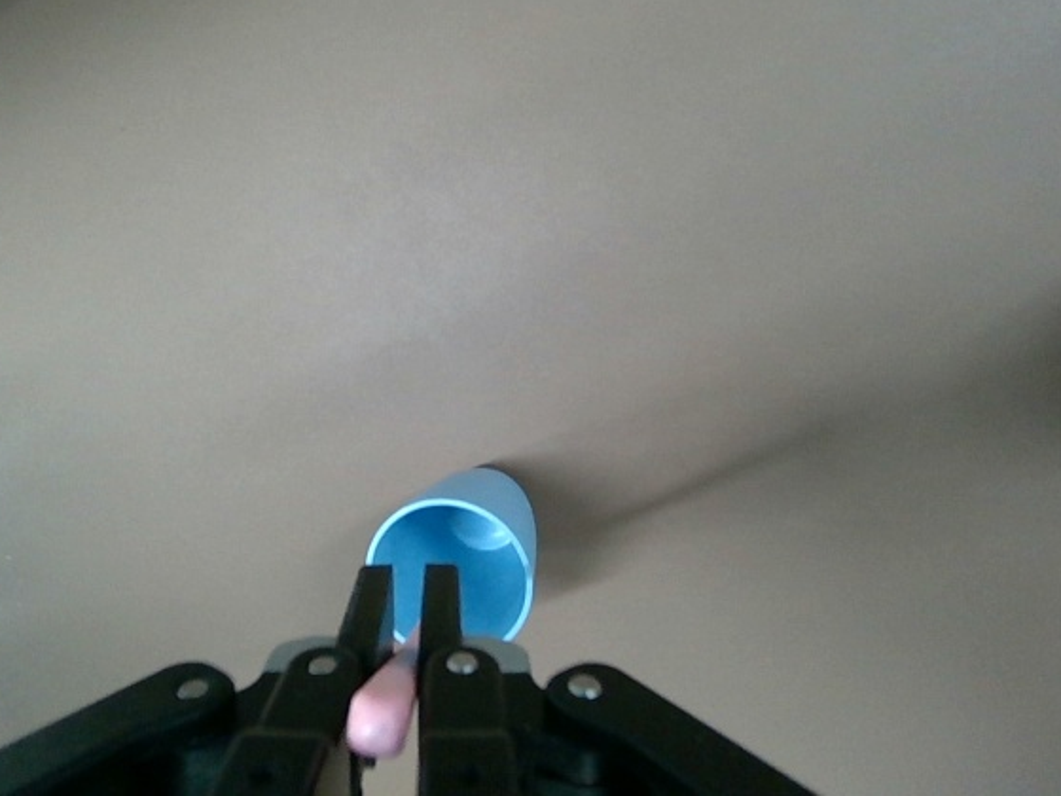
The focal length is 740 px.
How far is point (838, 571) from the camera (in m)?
0.400
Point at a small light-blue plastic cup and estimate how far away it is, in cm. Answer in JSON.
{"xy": [425, 535], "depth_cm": 41.0}
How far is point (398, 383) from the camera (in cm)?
44.0
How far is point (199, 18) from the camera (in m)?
0.444
